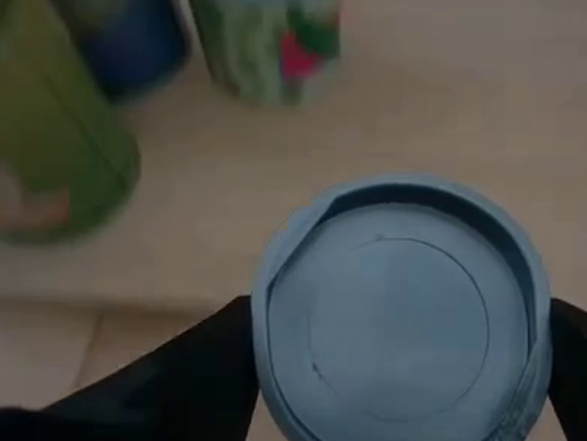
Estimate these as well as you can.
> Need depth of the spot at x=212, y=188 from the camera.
20.9 cm
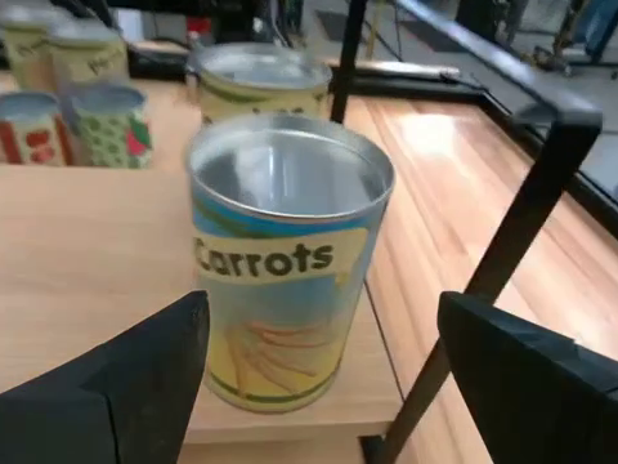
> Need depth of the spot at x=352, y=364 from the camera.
18.9 cm
